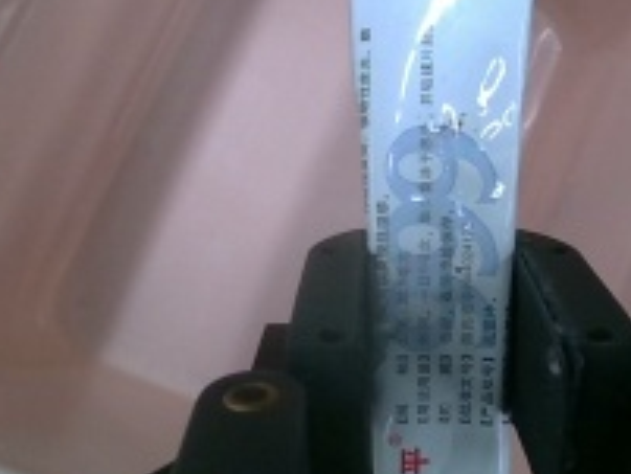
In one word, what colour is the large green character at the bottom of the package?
Red
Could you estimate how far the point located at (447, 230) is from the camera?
93 mm
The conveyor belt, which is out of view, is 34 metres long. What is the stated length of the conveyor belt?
The conveyor belt is stated to be 34 metres long.
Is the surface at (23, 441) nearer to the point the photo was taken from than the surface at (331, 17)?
yes
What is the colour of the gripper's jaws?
Black
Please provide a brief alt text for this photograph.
A black gripper holds a shiny printed package upright above a pinkish surface.
